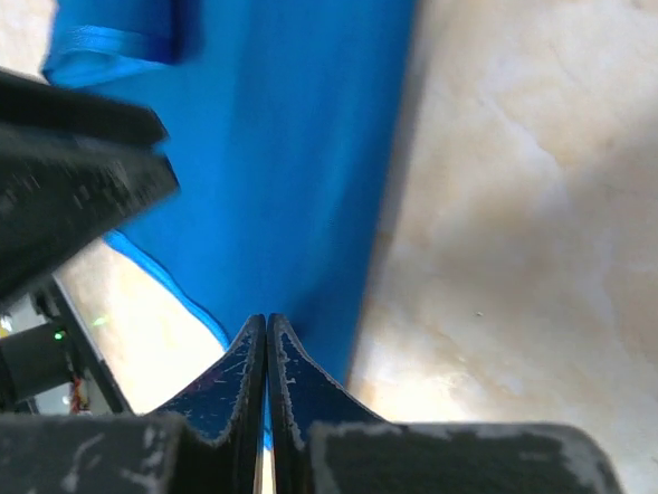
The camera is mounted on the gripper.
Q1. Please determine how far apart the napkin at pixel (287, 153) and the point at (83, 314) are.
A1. I'd say 349 mm.

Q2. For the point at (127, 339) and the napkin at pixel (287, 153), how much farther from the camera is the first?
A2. Looks like 187 mm.

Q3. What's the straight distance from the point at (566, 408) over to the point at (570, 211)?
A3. Around 47 mm, point to point.

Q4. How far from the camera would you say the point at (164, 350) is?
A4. Roughly 296 mm from the viewpoint.

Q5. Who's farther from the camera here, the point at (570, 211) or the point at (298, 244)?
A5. I'd go with the point at (298, 244).

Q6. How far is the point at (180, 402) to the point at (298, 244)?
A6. Just about 91 mm.

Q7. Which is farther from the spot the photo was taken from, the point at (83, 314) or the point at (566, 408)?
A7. The point at (83, 314), by depth.

